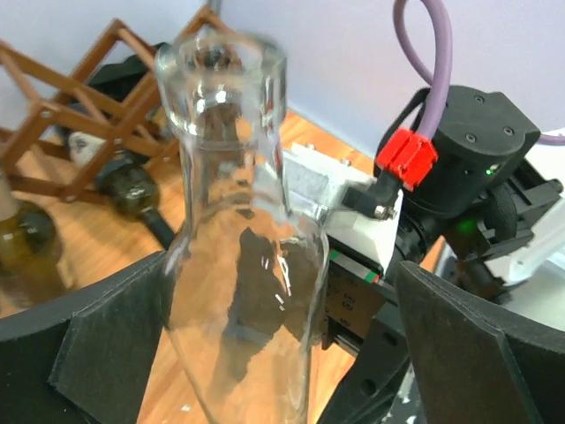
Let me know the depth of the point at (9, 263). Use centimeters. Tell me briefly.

The point at (9, 263) has a depth from the camera of 35.9 centimeters.

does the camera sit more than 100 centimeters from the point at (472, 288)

no

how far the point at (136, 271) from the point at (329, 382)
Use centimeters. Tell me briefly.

The point at (329, 382) lies at a distance from the point at (136, 271) of about 49.0 centimeters.

